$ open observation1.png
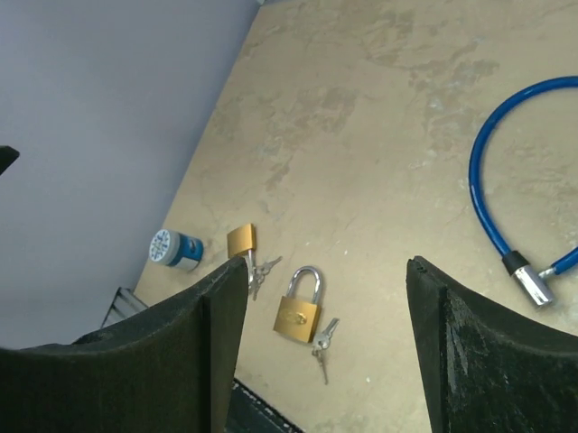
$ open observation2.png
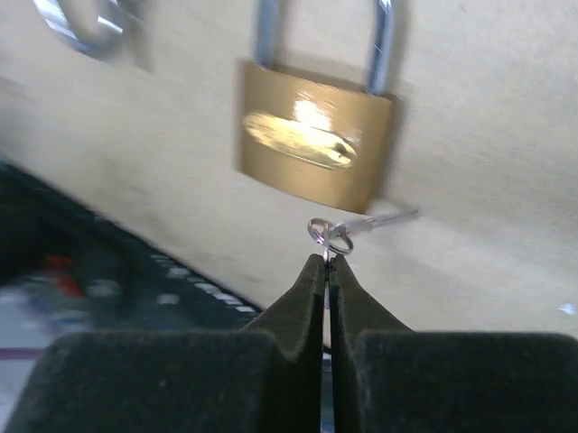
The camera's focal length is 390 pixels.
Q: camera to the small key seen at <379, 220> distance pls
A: 17.9cm
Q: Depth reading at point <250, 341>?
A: 3.5cm
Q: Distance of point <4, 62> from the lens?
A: 26.2cm
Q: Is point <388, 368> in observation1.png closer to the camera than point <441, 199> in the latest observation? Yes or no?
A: no
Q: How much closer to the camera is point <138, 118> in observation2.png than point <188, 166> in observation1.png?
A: 66.0cm
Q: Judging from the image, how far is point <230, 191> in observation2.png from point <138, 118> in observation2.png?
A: 6.6cm
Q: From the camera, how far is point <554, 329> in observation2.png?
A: 15.9cm
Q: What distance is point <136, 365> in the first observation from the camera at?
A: 6.6cm
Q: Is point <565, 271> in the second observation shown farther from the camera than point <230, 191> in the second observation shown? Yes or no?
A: no
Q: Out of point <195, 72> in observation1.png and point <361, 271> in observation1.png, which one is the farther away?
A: point <195, 72> in observation1.png
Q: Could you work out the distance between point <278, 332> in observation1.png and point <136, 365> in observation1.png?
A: 50.0cm
